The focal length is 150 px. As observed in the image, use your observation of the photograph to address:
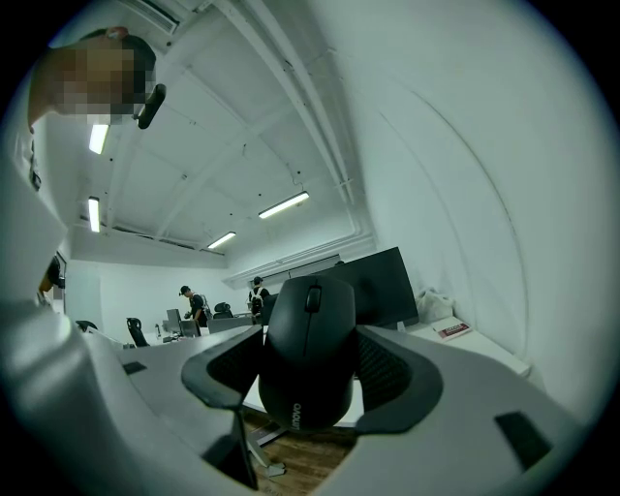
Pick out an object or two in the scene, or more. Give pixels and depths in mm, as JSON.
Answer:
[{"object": "black mouse", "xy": [310, 353], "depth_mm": 82}]

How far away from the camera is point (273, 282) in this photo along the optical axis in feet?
13.546

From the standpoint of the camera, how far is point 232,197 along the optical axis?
2.828 m

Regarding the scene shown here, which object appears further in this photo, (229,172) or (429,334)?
(229,172)

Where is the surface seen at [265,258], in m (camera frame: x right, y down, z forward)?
(-1.298, 0.233, 4.041)

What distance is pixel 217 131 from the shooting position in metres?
1.506

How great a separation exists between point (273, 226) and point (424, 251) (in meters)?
3.754

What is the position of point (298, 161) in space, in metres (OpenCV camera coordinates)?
(-0.241, -1.660, 2.492)

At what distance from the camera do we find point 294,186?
3068mm

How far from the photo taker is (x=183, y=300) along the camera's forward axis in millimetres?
2911

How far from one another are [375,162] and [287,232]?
9.523ft

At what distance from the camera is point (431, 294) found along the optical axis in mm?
689

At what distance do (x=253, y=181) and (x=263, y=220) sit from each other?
4.449 ft

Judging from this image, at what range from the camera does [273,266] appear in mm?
3961

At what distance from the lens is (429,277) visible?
0.913 m

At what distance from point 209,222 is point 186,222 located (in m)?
0.596

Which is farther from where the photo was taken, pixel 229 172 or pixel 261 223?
pixel 261 223

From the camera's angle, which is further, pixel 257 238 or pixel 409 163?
pixel 257 238
